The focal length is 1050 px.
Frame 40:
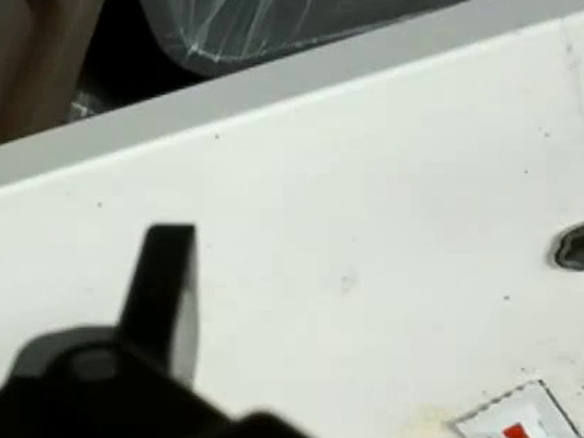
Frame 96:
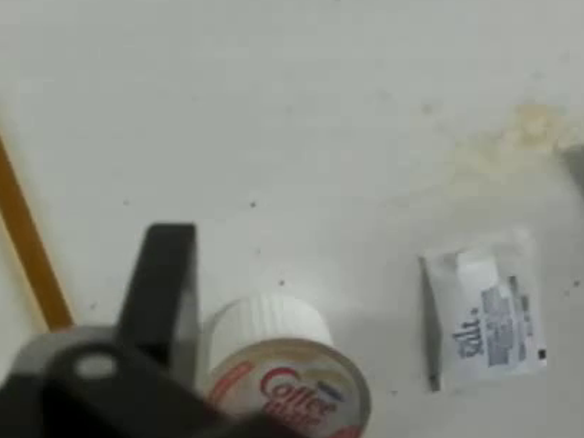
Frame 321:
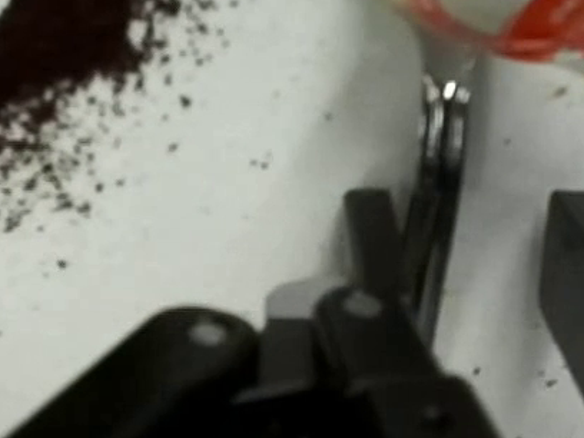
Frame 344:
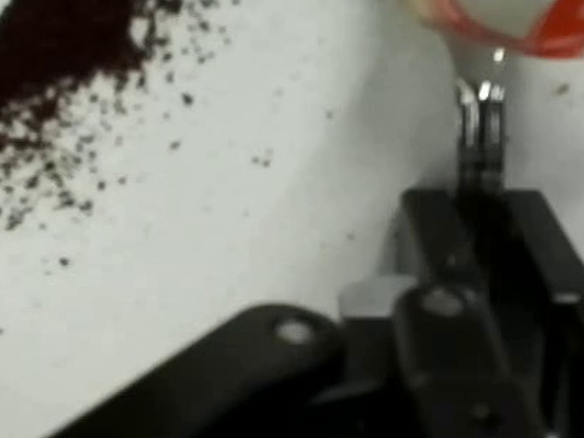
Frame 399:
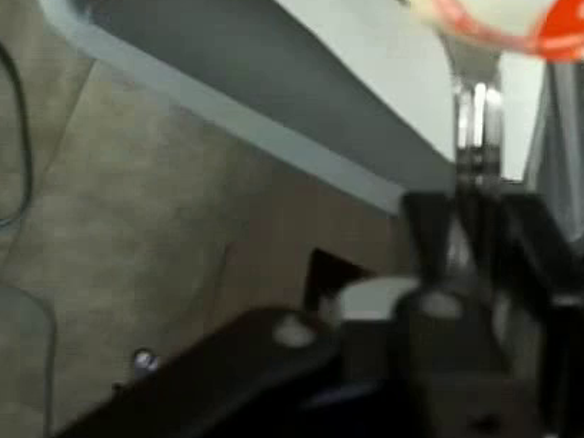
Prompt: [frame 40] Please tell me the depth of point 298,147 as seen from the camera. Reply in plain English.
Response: The camera is separated from point 298,147 by 39.5 centimeters.

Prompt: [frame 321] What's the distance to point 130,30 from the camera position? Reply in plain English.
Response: Point 130,30 appears at a camera distance of 15.6 centimeters.

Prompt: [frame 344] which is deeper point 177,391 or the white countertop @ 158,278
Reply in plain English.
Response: Ranking point 177,391 and the white countertop @ 158,278 by depth, the farther comes out as the white countertop @ 158,278.

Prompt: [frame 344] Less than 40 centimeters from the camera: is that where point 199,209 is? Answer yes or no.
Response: Yes.

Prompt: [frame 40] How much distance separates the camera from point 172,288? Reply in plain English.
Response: Point 172,288 sits 13.4 centimeters from the camera.

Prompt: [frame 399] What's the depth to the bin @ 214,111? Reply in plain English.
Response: The bin @ 214,111 has a depth from the camera of 65.2 centimeters.

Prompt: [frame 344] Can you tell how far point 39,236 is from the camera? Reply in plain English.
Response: From the lens, point 39,236 is about 16.7 centimeters away.

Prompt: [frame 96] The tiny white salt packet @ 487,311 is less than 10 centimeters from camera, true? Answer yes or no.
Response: No.

